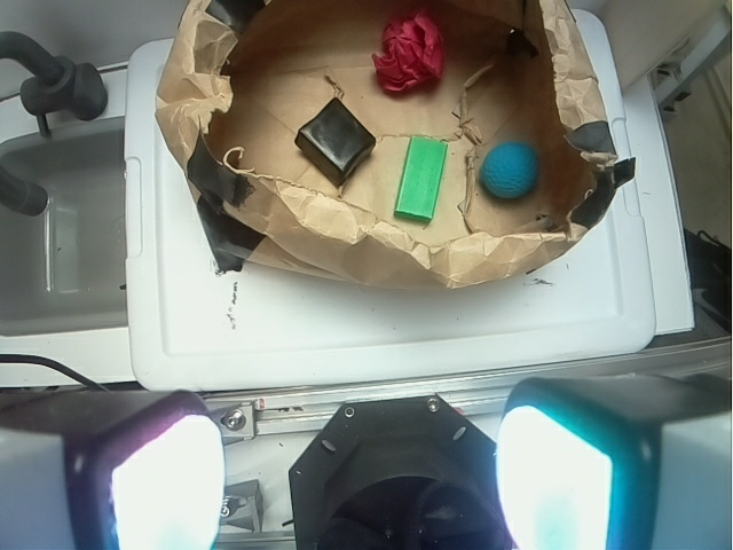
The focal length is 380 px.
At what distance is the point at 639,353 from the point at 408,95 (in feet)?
0.943

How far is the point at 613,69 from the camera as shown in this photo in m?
0.290

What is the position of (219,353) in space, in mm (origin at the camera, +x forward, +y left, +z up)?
(296, 101, -57)

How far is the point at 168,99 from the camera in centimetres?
21.7

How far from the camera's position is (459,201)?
0.304 m

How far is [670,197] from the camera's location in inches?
11.61

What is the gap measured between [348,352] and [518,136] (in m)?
0.219

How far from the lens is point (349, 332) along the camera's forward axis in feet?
0.967

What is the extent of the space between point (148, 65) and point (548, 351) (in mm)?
415

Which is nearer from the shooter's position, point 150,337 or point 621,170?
point 621,170

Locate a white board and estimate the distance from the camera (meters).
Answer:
[388,314], 0.295 meters

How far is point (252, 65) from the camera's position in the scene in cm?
31.5

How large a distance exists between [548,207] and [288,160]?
20.7 centimetres

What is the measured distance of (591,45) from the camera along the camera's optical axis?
0.291 m

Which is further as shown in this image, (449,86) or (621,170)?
(449,86)

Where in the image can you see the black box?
(335, 140)

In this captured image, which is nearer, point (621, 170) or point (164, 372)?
point (621, 170)

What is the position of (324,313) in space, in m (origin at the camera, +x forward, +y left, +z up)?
(0.296, 0.018, -0.026)

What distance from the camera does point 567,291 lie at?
295 mm
